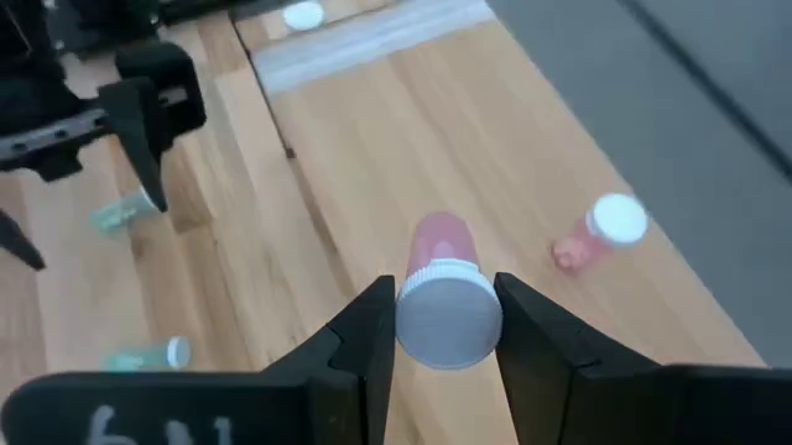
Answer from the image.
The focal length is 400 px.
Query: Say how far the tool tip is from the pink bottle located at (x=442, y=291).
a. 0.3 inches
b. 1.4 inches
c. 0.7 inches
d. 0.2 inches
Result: c
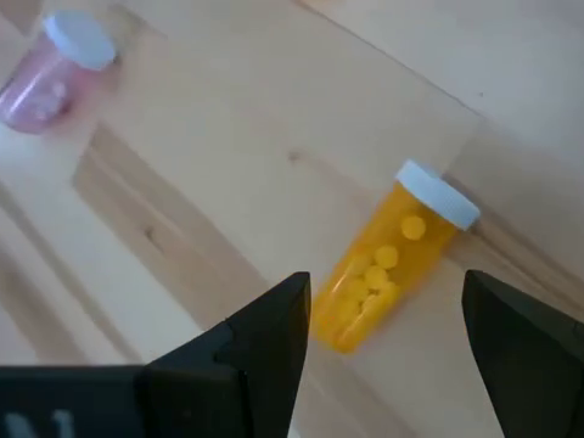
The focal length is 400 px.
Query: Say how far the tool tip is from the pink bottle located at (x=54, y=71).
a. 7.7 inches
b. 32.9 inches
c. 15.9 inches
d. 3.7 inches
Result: a
